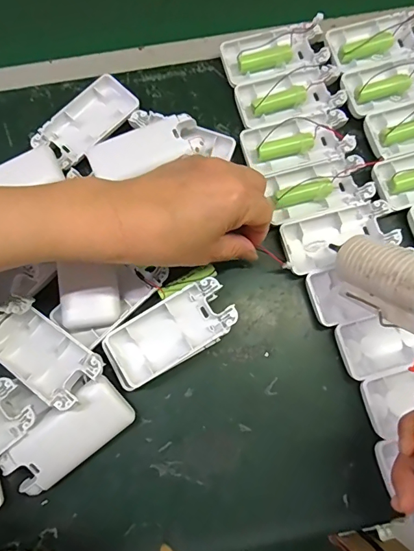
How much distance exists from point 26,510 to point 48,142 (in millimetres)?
294

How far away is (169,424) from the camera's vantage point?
32.8cm

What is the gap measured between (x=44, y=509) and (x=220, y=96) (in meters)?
0.372

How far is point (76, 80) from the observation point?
39.4 cm

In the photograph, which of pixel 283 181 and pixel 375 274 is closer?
pixel 375 274

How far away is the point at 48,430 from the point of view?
1.001ft

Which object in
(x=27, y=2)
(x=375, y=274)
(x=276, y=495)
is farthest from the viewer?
(x=27, y=2)

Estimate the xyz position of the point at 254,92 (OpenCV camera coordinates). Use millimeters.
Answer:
(43, -165, 383)

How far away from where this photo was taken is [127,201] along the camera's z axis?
258 mm

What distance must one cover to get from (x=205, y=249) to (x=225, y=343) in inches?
3.66

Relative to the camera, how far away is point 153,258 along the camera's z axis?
0.270 meters

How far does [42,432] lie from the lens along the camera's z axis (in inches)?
11.96

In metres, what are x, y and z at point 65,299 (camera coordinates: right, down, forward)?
(-0.108, 0.018, 0.324)

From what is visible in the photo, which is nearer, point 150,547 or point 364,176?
point 150,547

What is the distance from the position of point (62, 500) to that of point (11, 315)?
14.4cm

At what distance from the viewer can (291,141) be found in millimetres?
367

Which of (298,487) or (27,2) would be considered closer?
(298,487)

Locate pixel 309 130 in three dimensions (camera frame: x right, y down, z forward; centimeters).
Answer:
(8.9, -12.7, 37.2)

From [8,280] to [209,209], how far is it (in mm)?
166

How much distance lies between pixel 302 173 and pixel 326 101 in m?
0.075

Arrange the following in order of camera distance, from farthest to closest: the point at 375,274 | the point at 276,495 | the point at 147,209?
the point at 276,495, the point at 375,274, the point at 147,209

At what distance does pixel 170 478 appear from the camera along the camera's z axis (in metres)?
0.319

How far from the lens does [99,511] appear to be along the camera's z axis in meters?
0.313
